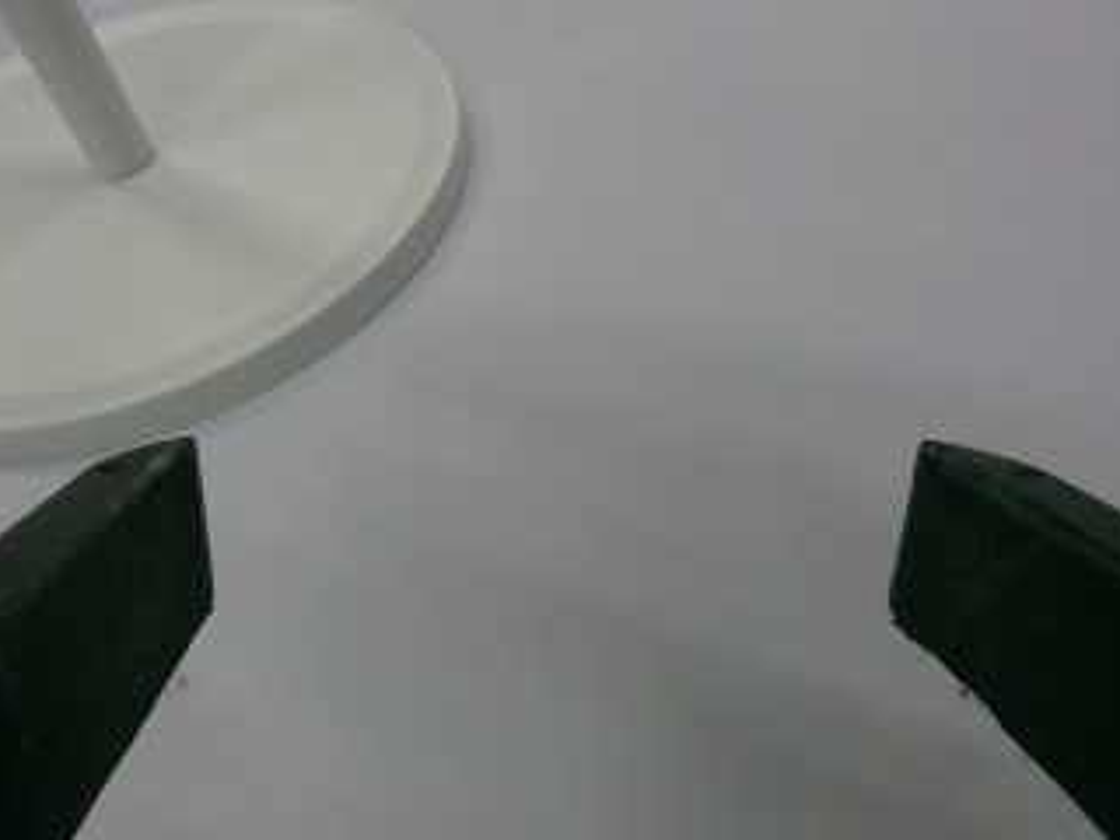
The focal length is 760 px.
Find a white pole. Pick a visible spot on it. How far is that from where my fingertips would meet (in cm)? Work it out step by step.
Where the fingertips would meet: pixel (541, 463), depth ≈ 11.2 cm
White pole: pixel (110, 141), depth ≈ 21.7 cm
Forward = object depth − fingertip depth = 21.7 − 11.2 = 10.5 cm
Right of the fingertips ≈ -11.5 cm
Down from the fingertips ≈ -8.6 cm
Straight-line distance = √(forward² + right² + down²) = √(10.5² + (-11.5)² + (-8.6)²) = 17.8 cm
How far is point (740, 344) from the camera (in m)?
0.168
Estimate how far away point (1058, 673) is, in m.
0.071
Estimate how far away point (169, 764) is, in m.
0.128
